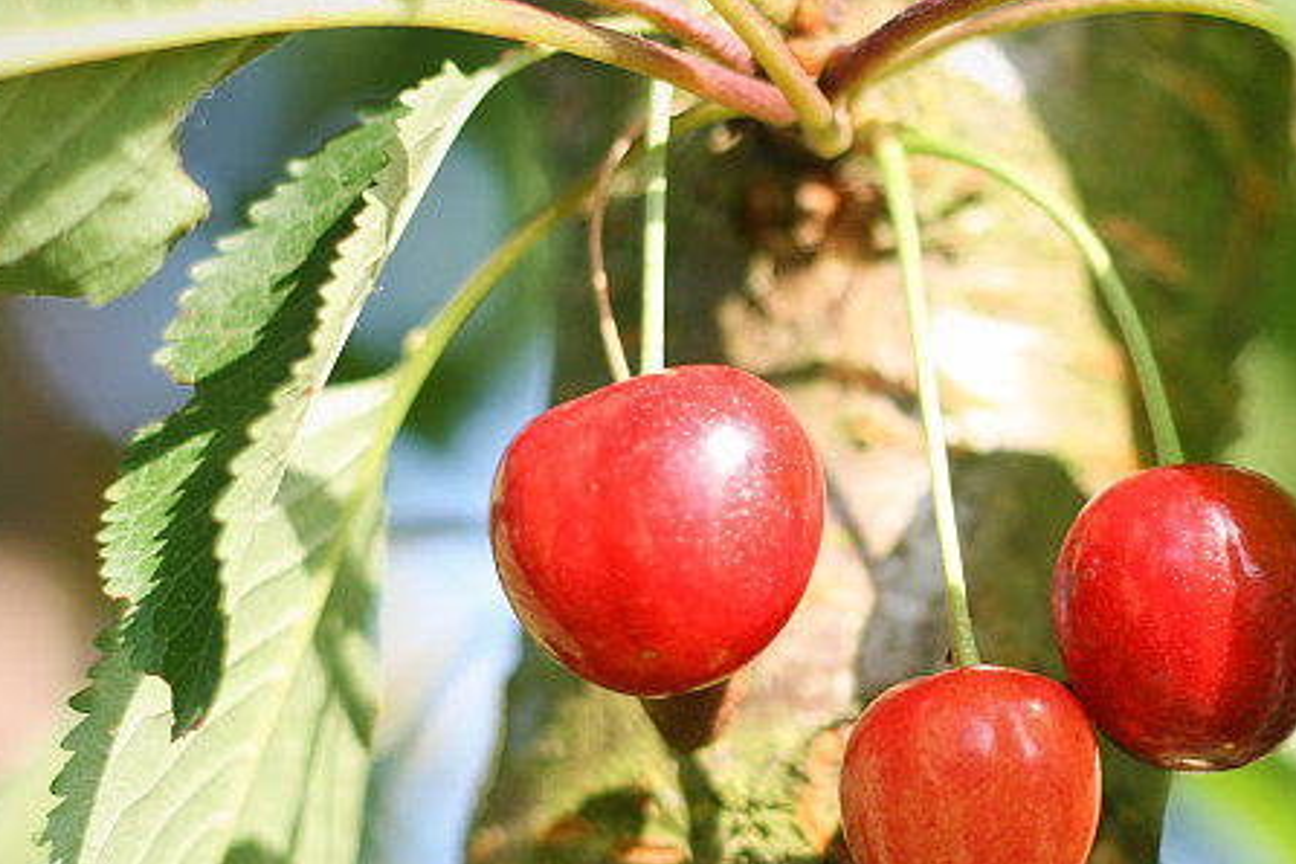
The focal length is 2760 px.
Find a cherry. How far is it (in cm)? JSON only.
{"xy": [659, 526], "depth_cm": 16.4}
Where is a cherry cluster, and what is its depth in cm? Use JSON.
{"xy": [949, 749], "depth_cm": 16.9}
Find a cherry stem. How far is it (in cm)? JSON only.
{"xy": [926, 392], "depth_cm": 18.2}
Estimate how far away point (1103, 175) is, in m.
0.216
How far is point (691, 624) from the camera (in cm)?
16.5
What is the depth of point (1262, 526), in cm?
17.4
